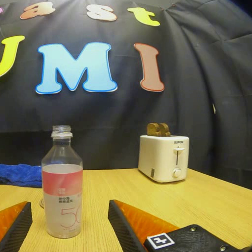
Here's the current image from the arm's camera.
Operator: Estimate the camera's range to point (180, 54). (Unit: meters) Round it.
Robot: 0.83 meters
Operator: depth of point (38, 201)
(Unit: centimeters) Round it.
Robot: 28 centimeters
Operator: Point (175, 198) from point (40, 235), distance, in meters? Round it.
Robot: 0.33 meters
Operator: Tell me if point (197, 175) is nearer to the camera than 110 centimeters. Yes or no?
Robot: yes
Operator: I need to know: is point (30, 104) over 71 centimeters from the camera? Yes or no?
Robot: no
